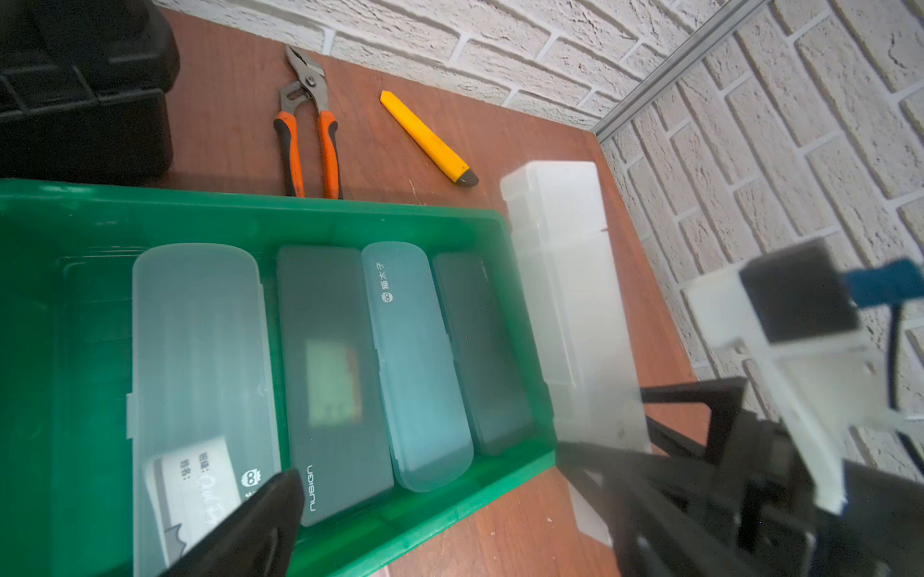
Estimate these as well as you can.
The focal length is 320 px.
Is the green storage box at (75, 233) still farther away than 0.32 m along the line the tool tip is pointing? No.
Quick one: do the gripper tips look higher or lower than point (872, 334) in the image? Lower.
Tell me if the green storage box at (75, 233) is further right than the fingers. No.
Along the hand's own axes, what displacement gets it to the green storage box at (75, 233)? Left by 0.235 m, then up by 0.032 m, then forward by 0.132 m.
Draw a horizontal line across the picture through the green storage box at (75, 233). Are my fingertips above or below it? Below.
